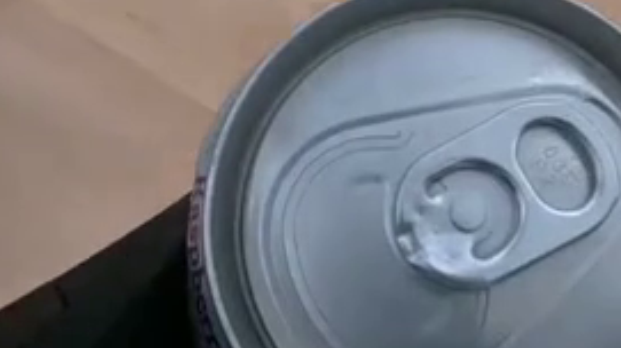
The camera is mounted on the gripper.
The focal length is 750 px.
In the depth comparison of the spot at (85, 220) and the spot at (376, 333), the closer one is the spot at (376, 333).
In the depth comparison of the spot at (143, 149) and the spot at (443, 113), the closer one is the spot at (443, 113).
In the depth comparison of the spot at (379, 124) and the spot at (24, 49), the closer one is the spot at (379, 124).
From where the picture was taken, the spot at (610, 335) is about 7.6 cm away.
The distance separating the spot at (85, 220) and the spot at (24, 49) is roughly 6.9 cm.
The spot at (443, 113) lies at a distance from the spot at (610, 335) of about 2.9 cm.
